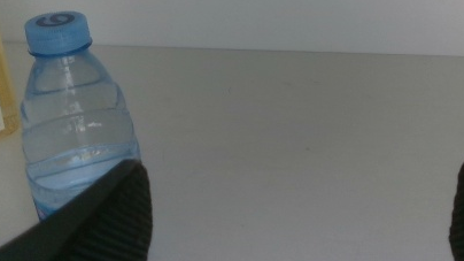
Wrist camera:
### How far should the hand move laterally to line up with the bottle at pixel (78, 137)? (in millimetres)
Approximately 118mm to the left.

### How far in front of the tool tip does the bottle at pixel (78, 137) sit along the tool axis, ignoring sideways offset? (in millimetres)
159mm.

